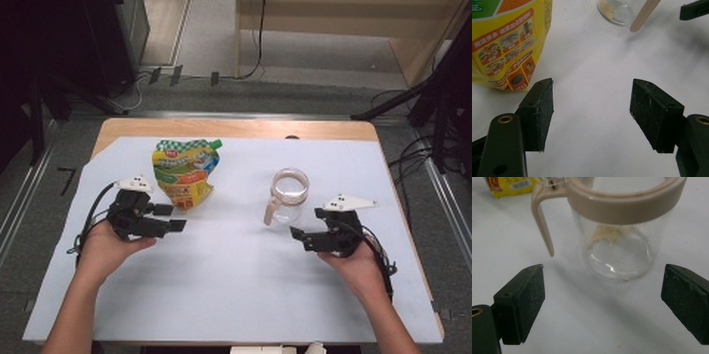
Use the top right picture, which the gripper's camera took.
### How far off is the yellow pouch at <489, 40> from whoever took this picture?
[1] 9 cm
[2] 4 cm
1

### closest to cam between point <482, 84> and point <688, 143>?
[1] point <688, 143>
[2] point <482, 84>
1

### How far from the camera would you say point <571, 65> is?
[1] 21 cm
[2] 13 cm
1

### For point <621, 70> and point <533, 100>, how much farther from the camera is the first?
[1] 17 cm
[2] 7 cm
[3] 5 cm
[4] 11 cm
1

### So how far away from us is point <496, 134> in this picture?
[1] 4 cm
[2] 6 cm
2

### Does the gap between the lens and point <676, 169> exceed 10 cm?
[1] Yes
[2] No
1

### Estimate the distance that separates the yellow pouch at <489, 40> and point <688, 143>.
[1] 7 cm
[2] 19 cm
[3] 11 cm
3

